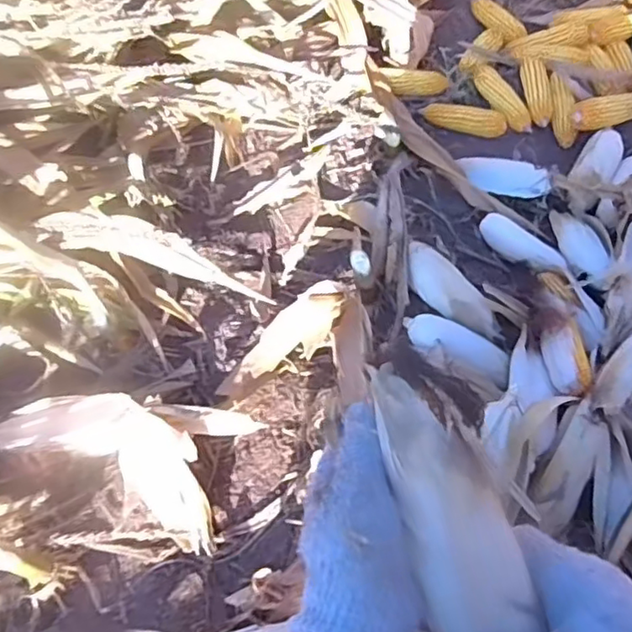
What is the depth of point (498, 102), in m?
1.24
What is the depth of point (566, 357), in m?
0.86
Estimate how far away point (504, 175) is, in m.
1.15
